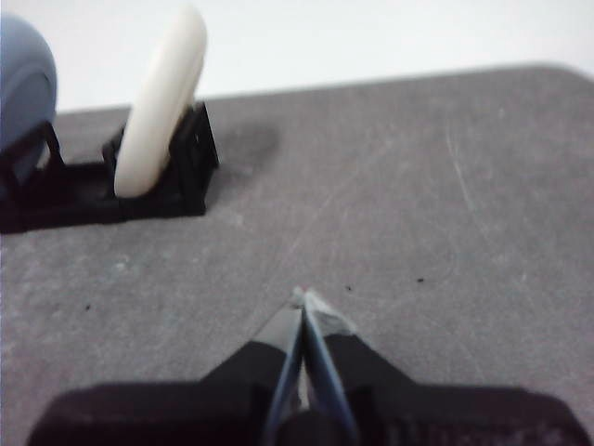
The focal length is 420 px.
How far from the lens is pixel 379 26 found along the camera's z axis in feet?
2.27

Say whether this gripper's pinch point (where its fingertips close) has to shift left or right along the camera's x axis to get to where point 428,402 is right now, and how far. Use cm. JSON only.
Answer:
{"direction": "right", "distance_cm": 1.6}

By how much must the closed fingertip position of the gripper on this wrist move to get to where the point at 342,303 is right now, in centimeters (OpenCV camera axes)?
(2.7, 3.2, 16.1)

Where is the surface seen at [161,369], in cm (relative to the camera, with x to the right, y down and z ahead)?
(-8.9, 9.2, 26.2)

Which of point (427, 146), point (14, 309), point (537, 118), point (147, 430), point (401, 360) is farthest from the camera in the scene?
point (537, 118)

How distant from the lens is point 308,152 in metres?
0.51

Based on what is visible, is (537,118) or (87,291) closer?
(87,291)

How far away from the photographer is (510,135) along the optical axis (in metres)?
0.49

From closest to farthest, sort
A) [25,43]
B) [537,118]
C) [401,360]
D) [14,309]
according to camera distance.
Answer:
1. [401,360]
2. [14,309]
3. [25,43]
4. [537,118]

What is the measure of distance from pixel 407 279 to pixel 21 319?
28.7 centimetres

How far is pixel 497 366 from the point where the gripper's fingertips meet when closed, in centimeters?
16.5

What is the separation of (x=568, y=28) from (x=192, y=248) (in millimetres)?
720

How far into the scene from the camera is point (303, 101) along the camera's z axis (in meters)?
0.67

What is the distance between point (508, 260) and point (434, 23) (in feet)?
1.70

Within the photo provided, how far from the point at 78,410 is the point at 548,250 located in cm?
34.2

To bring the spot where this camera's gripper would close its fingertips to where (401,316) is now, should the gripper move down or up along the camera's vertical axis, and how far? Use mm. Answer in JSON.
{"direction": "down", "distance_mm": 37}

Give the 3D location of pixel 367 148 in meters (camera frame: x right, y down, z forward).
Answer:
(0.075, -0.089, 0.503)

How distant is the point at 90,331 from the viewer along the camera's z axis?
0.29m

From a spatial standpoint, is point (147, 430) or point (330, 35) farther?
point (330, 35)

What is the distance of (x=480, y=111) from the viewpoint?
557mm

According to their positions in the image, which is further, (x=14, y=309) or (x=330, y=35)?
(x=330, y=35)

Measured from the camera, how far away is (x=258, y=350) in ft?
0.30

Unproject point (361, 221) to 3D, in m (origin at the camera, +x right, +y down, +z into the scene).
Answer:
(0.051, 0.000, 0.376)

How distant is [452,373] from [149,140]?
0.28 m

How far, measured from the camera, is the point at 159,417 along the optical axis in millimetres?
52

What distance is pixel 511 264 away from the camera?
0.31 meters

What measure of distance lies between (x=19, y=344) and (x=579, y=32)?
34.43 inches
